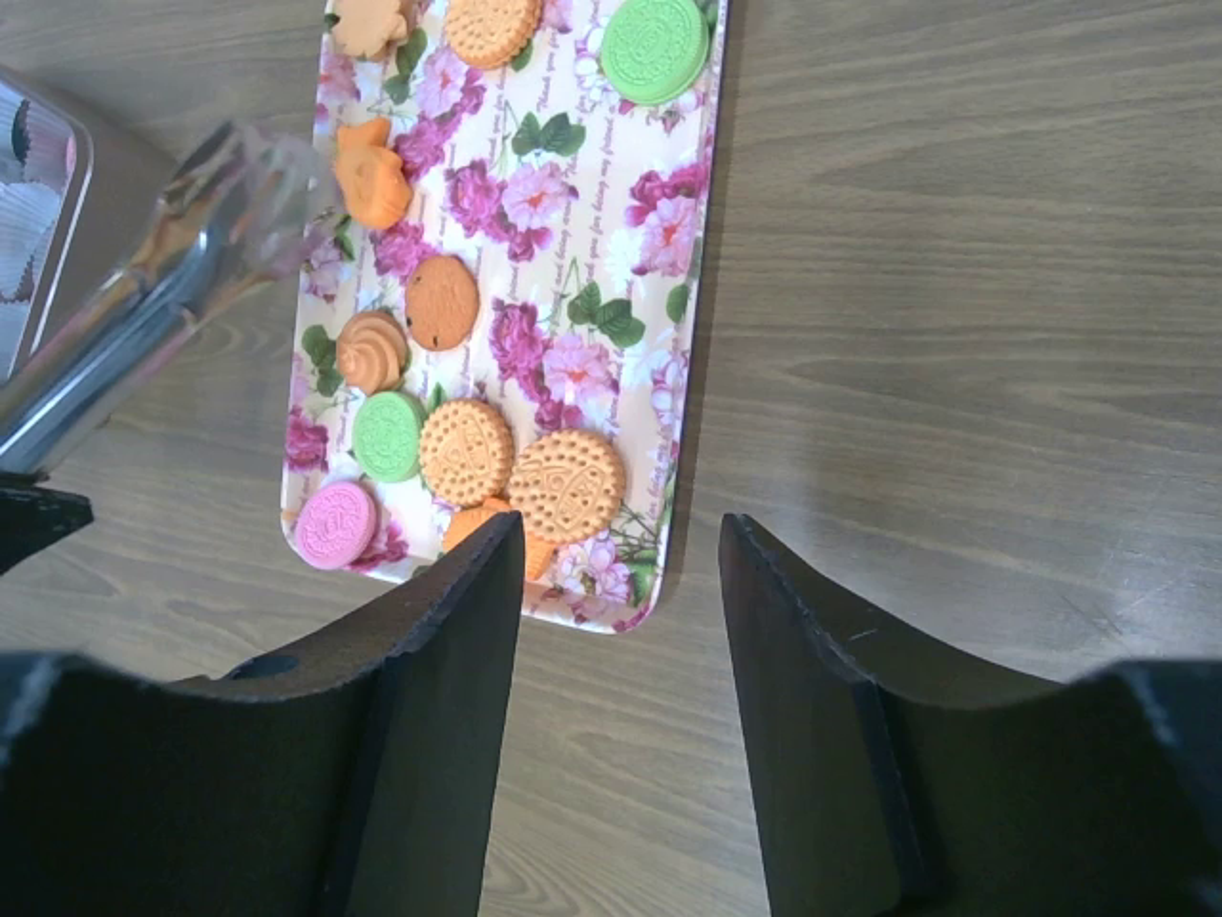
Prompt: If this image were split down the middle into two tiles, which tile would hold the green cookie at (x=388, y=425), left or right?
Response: left

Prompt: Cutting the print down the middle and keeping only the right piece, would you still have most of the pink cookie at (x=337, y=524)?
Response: no

